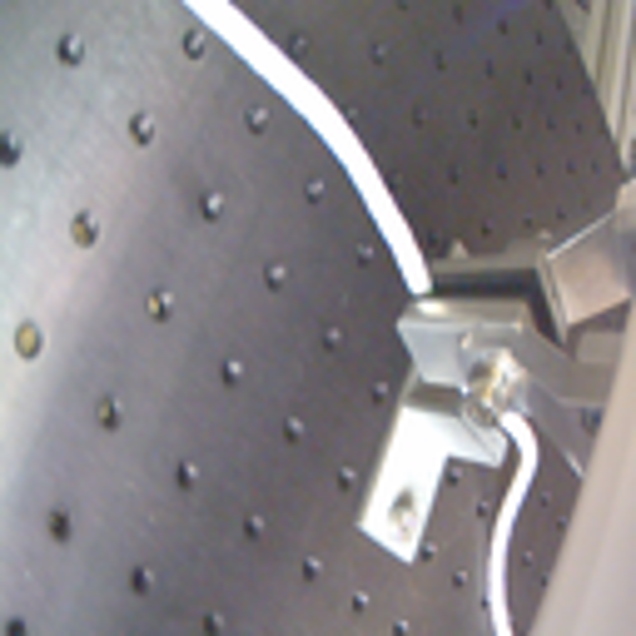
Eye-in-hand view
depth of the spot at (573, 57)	27.0cm.
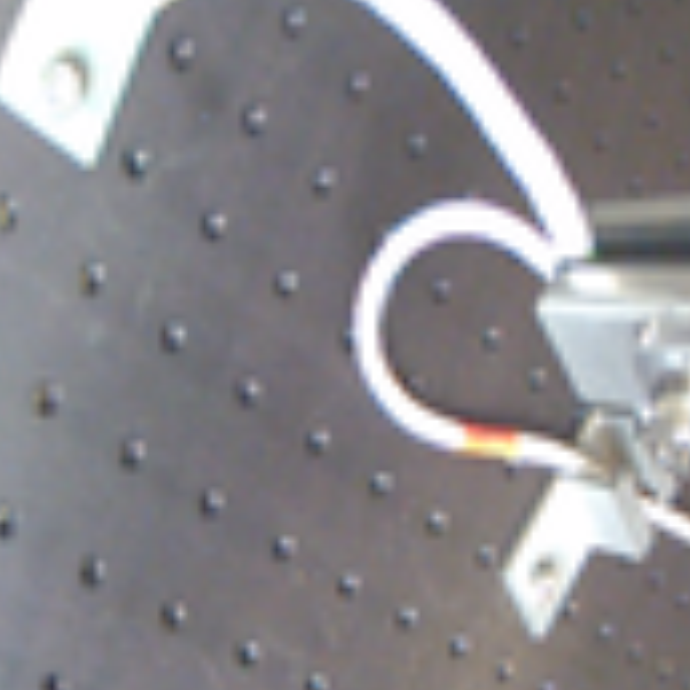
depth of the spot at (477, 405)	27.6cm.
